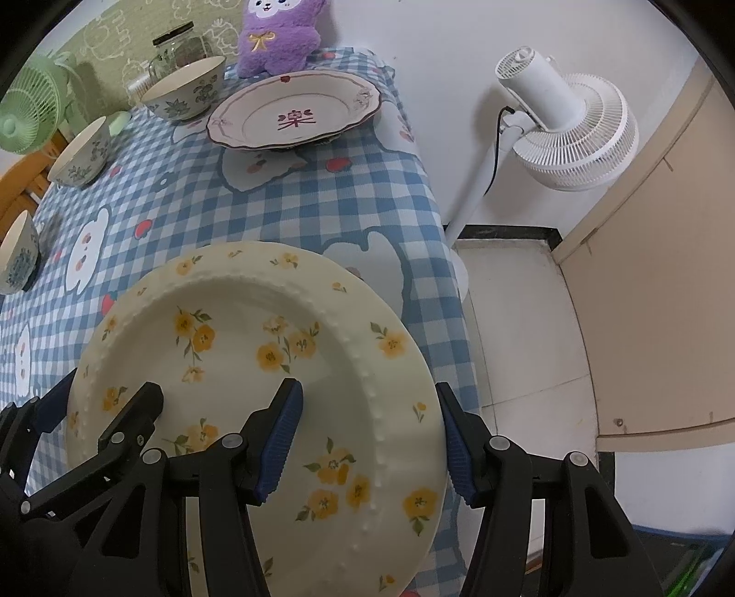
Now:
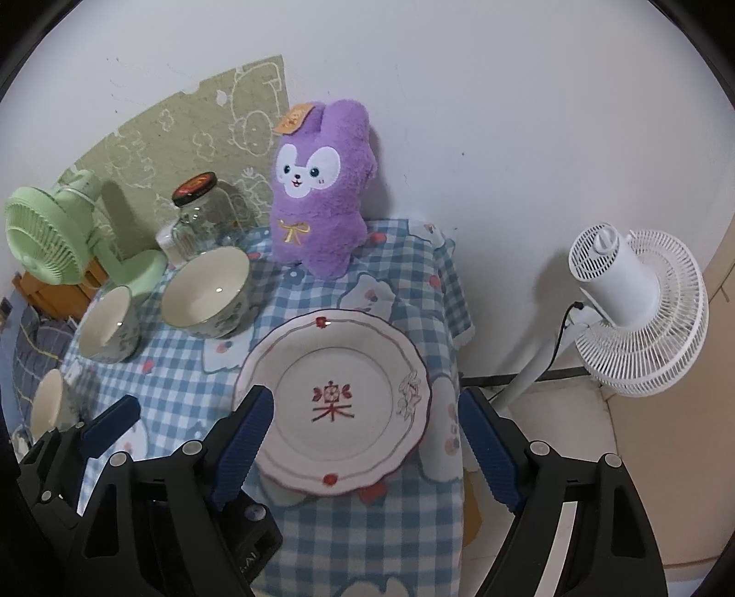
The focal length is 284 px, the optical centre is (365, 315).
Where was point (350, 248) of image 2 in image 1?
[307, 49]
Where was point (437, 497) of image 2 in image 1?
[400, 161]
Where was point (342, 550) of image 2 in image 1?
[313, 211]
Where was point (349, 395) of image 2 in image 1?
[310, 113]
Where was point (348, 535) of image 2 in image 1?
[317, 197]
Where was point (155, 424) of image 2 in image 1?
[118, 201]
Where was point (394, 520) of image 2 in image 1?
[363, 179]
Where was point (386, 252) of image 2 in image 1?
[335, 61]
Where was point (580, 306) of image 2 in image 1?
[512, 111]
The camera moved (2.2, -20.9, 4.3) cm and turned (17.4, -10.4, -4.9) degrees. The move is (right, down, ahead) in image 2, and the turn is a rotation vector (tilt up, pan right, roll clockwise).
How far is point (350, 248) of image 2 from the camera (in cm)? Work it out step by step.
In image 1: (307, 49)
Lens distortion: too large to triangulate
Depth by eye ≈ 33.4 cm
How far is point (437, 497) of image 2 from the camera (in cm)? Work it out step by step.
In image 1: (400, 161)
Lens distortion: too large to triangulate
Depth by eye ≈ 19.5 cm
